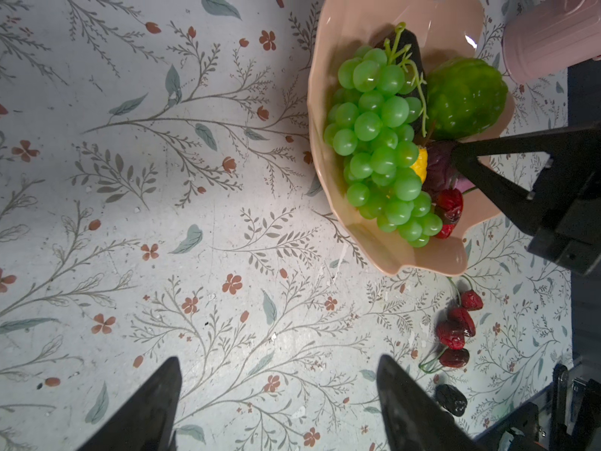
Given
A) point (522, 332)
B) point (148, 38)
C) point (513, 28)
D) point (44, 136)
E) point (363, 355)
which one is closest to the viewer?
point (44, 136)

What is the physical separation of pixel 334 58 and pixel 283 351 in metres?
0.243

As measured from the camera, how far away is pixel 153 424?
72 mm

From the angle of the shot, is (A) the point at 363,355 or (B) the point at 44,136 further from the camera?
(A) the point at 363,355

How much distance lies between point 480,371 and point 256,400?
0.347 m

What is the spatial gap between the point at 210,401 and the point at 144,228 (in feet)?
0.465

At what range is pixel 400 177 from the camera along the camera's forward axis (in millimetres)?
195

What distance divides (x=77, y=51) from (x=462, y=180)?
0.318m

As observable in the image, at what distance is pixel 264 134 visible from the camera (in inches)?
8.70

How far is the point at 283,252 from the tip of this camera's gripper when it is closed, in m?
0.142

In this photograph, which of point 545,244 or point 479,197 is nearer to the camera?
point 545,244

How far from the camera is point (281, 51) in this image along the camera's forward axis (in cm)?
22.7

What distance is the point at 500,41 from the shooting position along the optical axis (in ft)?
1.317

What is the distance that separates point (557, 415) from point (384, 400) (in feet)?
2.112

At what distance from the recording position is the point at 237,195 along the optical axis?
210 millimetres

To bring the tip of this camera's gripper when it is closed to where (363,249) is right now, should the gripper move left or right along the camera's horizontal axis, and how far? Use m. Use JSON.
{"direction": "right", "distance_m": 0.056}

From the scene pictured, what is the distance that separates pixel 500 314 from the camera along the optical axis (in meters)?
0.416

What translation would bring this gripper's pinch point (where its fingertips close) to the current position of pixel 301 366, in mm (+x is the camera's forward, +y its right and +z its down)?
(151, 10, 75)

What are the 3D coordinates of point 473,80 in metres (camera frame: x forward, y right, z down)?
(0.228, 0.144, -0.114)

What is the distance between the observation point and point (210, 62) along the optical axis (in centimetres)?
19.7

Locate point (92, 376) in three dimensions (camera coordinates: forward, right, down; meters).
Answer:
(0.161, -0.144, 0.097)

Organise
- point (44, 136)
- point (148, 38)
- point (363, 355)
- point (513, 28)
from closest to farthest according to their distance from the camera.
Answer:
point (44, 136), point (148, 38), point (363, 355), point (513, 28)

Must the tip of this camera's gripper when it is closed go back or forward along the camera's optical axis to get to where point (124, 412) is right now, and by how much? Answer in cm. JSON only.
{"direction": "back", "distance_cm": 3.0}

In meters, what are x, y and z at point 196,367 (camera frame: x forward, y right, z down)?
(0.196, -0.084, 0.106)

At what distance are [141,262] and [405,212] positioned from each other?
0.648 feet

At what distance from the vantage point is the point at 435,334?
0.342m
